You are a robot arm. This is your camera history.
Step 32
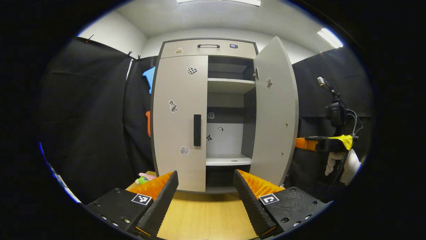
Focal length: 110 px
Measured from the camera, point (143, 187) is 77 millimetres away.
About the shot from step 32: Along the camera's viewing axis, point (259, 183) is 95 millimetres out.
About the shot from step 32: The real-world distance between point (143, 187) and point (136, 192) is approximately 14 millimetres.
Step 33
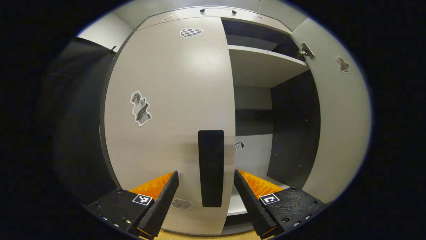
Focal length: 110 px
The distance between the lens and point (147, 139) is 150 millimetres.
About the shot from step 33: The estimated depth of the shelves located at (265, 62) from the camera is 227 millimetres.
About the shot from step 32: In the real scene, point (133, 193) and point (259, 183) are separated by 125 millimetres, point to point.
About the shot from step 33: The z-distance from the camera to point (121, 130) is 147 millimetres.
